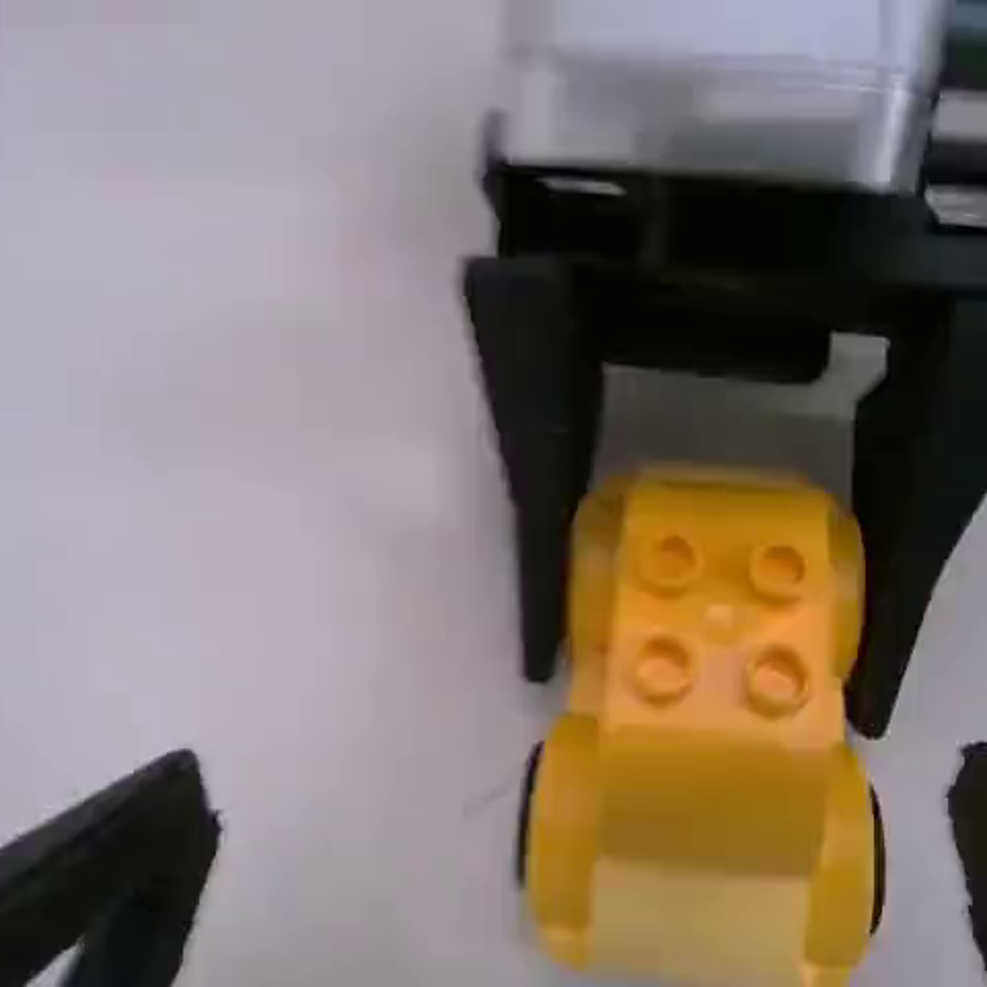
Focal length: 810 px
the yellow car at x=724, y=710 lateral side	Right
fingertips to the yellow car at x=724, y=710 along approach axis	27 millimeters
